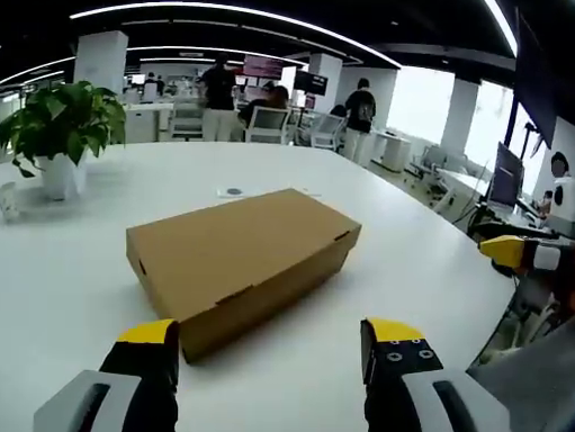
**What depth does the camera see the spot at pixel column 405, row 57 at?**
About 4.35m from the camera.

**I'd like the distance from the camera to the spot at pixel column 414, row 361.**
The camera is 0.07m from the spot at pixel column 414, row 361.

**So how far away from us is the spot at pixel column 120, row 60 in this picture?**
3.42m, roughly.

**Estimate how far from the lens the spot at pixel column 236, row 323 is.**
The camera is 0.23m from the spot at pixel column 236, row 323.

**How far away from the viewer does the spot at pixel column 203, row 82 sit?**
Looks like 2.40m.

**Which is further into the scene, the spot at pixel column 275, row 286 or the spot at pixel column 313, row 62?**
The spot at pixel column 313, row 62 is the farther one.

